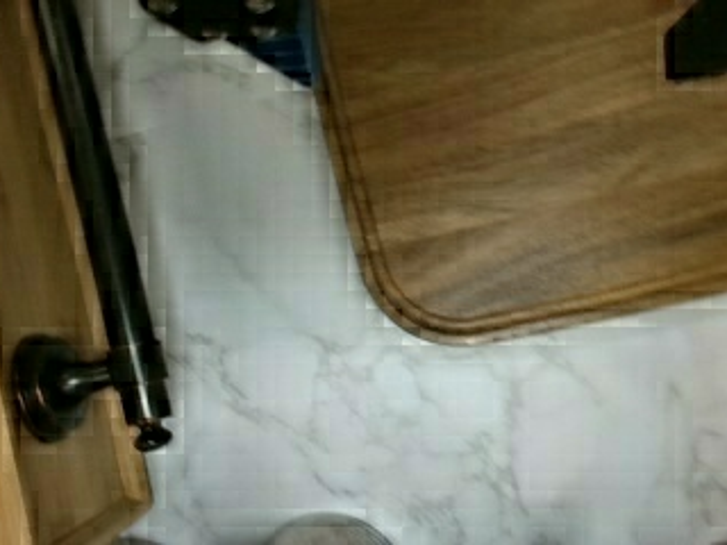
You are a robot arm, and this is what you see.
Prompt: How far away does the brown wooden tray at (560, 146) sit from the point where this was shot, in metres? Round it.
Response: It's 0.39 metres away.

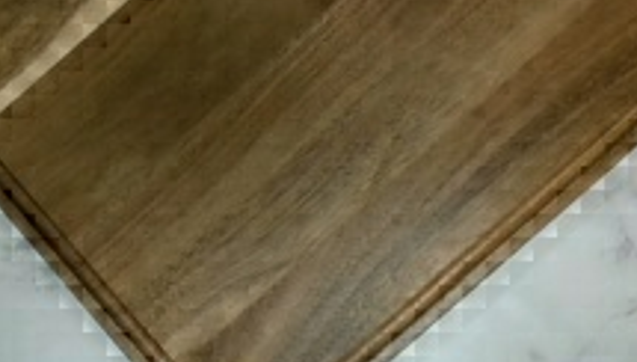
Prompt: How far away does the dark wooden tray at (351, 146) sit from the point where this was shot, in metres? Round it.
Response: It's 0.46 metres away.

